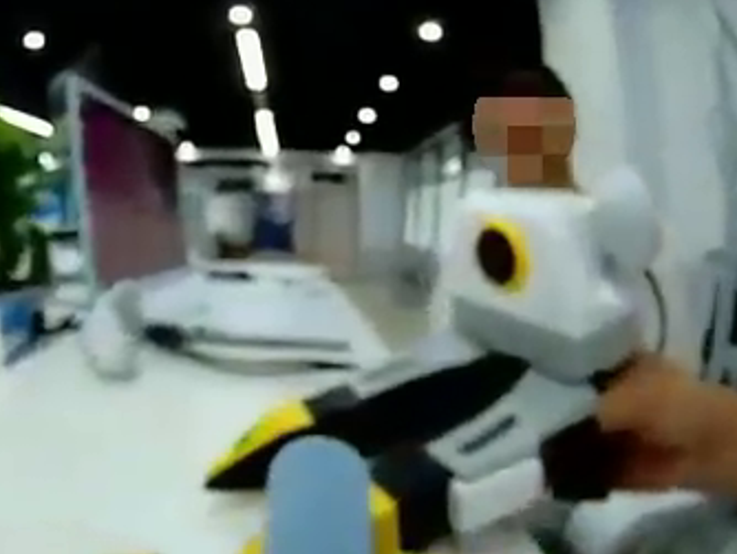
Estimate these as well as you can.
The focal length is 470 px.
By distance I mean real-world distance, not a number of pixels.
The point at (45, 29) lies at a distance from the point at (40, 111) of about 1.29 metres.
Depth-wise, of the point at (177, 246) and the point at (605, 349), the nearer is the point at (605, 349).
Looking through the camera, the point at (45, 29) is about 3.00 metres away.
